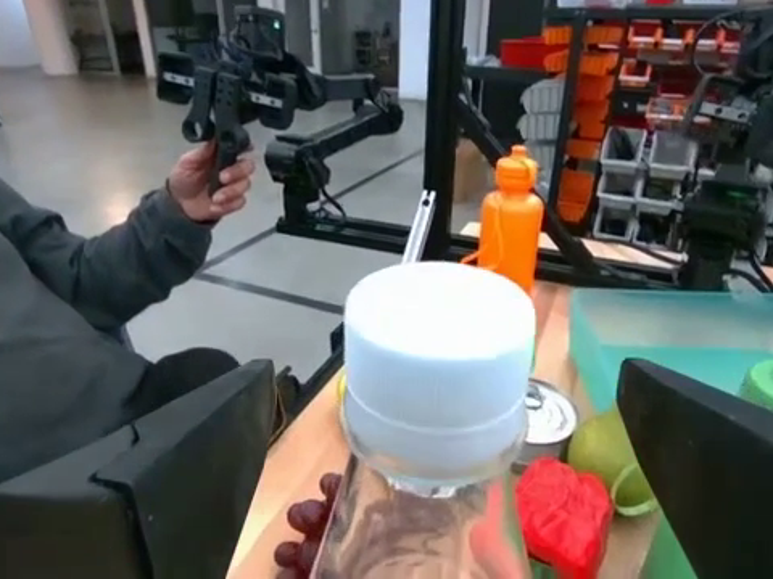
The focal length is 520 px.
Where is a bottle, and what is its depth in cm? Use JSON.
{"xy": [432, 401], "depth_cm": 7.8}
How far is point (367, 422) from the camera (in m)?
0.084
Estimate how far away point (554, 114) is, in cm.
245.0
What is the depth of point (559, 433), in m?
0.412
